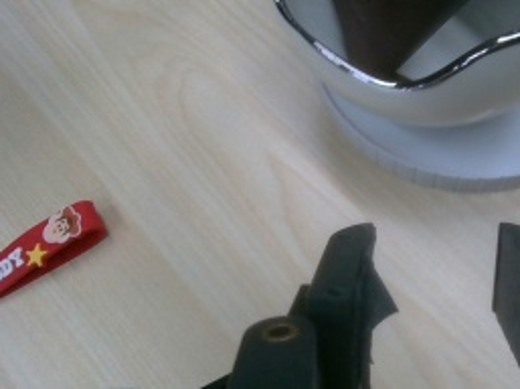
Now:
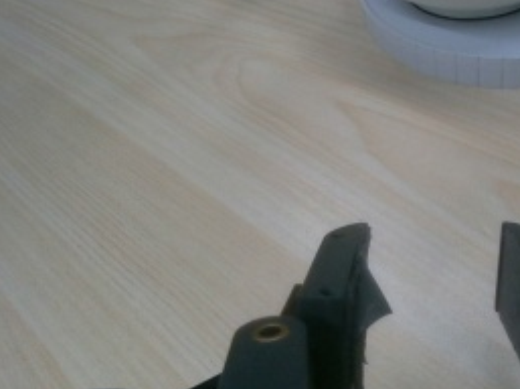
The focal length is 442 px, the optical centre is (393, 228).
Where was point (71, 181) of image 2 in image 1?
[8, 177]
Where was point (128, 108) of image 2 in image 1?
[66, 99]
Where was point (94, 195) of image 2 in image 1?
[31, 201]
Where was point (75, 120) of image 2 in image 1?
[9, 99]
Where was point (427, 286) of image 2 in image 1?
hidden
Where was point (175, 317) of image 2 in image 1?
[104, 345]
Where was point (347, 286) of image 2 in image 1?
on the gripper
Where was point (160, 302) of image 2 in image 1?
[93, 330]
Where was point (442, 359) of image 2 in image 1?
out of view
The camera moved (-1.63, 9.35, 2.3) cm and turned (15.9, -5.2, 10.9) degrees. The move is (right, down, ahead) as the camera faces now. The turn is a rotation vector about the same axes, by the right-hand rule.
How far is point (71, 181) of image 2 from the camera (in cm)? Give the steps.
Same point in image 1: (8, 177)
Lens distortion: small
Corrected for the turn = (8, 177) rotated by (-15.9, 5.2, -10.9) degrees = (73, 367)
Shift in y = 367 - 181 = 186 px
Pixels from centre = 367 - 228 = 139 px
Depth = (focal length × move down - pixels from centre × move ahead) / shift = (442 × 9.35 - 139 × 2.3) / 186 = (4132.7 - 319.7) / 186 = 3813 / 186 = 20.5 cm
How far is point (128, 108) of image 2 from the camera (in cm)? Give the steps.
Same point in image 1: (66, 99)
Lens distortion: small
Corrected for the turn = (66, 99) rotated by (-15.9, 5.2, -10.9) degrees = (125, 283)
Shift in y = 283 - 108 = 175 px
Pixels from centre = 283 - 228 = 55 px
Depth = (focal length × move down - pixels from centre × move ahead) / shift = (442 × 9.35 - 55 × 2.3) / 175 = (4132.7 - 126.5) / 175 = 4006.2 / 175 = 22.9 cm
